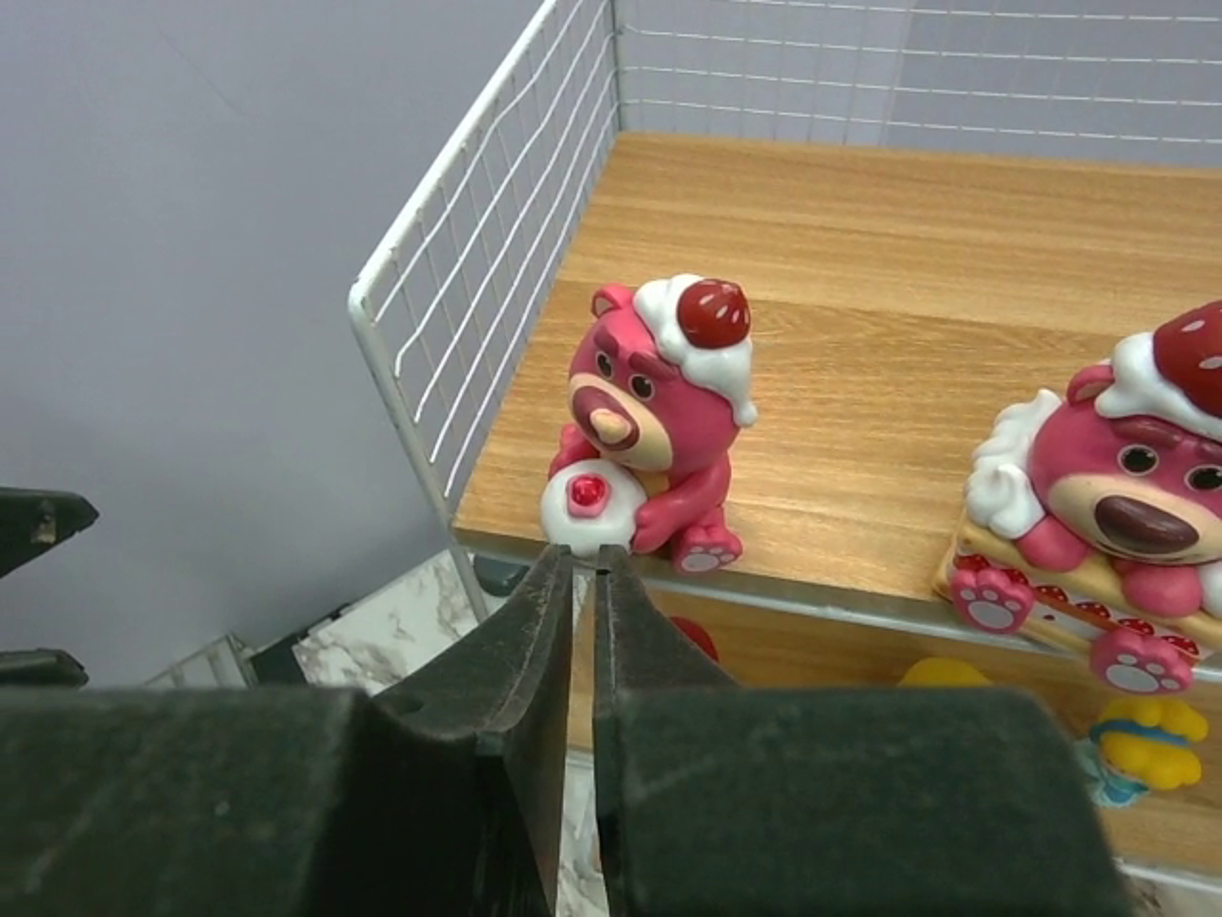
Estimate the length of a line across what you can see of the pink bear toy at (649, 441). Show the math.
Real size ≈ 5.6 cm
Endpoints: (639, 552), (666, 280)
Apparent size = √((666 - 639)² + (552 - 280)²) = 273 px
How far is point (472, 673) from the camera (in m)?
0.084
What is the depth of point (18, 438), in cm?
41.9
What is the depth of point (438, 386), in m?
0.169
